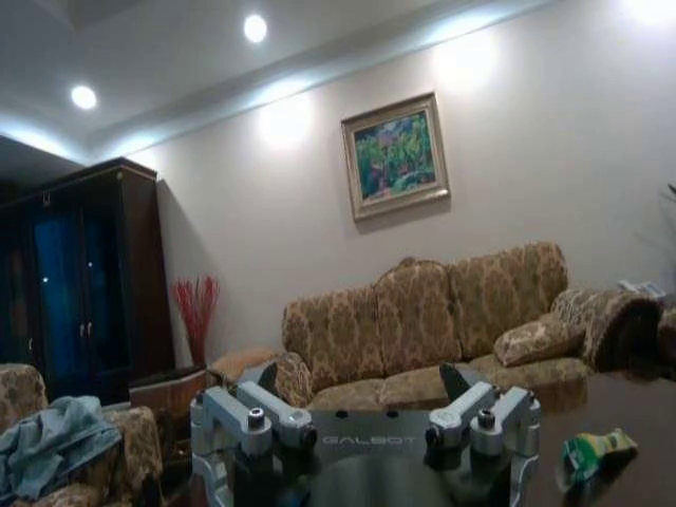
### Based on this photo, what's the distance between the surface at x=211, y=283 and the surface at x=94, y=463 (meters)?
1.7

### how much behind the surface at x=94, y=463 is the surface at x=137, y=320
Use meters.
1.3

### Range to the surface at x=528, y=121 (meters)?
2.6

### I'd like to know the distance between the surface at x=276, y=261 and the surface at x=528, y=121. Use meters.
2.2

